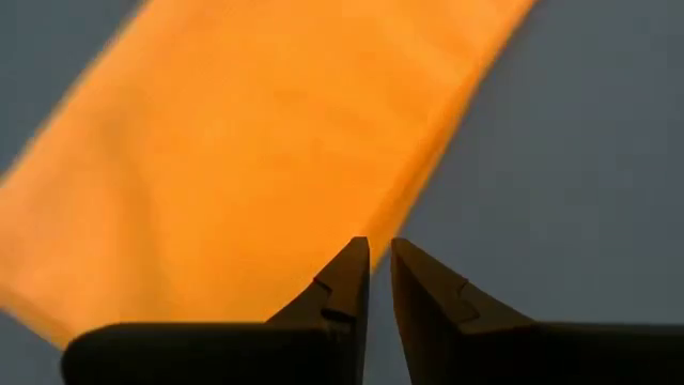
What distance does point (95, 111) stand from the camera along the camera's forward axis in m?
0.164

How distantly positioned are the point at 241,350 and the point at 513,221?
0.488ft

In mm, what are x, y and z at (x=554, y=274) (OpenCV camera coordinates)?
(92, 35, 150)

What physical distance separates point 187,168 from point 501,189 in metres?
0.145

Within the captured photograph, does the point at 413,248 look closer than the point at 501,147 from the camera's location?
Yes

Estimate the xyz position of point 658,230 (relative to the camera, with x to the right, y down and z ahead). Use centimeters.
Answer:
(14.0, 1.6, 15.2)

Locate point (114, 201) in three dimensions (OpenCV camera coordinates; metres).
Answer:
(-0.104, 0.003, 0.156)

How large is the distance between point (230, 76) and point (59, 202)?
3.81 inches

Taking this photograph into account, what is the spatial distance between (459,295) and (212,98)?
14.6 centimetres

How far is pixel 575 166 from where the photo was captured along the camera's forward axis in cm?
16.0

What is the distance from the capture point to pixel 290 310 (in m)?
0.062

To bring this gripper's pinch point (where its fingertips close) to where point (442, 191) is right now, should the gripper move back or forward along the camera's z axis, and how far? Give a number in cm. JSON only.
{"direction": "forward", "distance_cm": 4.9}

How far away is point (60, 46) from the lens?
169 millimetres

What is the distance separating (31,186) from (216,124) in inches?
3.47

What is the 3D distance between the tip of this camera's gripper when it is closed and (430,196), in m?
0.059

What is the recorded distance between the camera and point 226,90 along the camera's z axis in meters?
0.167

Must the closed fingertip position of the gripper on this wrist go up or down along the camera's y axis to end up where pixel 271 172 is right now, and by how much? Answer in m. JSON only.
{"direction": "up", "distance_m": 0.028}

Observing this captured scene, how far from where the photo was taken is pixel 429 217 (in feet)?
0.511

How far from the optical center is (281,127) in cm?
16.4

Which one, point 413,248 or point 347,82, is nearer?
point 413,248

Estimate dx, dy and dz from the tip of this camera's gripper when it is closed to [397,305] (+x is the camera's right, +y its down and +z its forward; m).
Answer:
(0.004, 0.012, -0.013)

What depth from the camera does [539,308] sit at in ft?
0.483

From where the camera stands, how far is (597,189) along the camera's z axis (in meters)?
0.157

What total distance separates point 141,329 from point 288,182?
0.125 metres

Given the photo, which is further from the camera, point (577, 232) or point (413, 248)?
point (577, 232)
